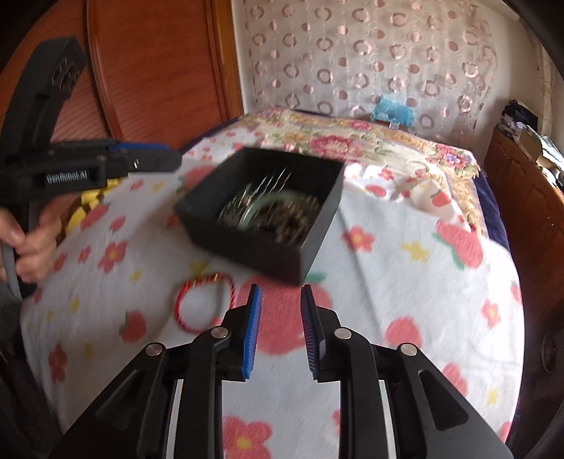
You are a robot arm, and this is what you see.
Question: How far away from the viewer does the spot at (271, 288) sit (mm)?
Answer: approximately 182 millimeters

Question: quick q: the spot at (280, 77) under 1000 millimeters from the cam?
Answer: nope

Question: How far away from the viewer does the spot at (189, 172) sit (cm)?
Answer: approximately 33.2 centimeters

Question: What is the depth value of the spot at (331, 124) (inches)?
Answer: approximately 44.2 inches

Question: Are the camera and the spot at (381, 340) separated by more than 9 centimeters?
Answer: yep

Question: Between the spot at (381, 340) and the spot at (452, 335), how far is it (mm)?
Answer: approximately 72 millimeters

